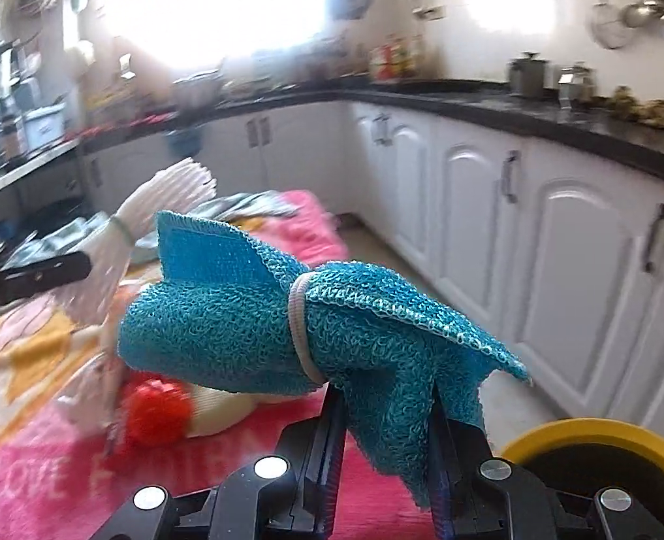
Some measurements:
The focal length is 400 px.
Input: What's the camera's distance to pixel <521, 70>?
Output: 3.8ft.
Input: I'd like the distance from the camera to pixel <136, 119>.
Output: 6.1ft.
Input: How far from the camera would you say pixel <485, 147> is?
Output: 3.0ft.
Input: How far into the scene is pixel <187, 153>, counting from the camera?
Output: 5.5ft.
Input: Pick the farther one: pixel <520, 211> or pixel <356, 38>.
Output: Pixel <356, 38>.
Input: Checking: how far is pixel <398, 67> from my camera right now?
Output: 6.4ft.
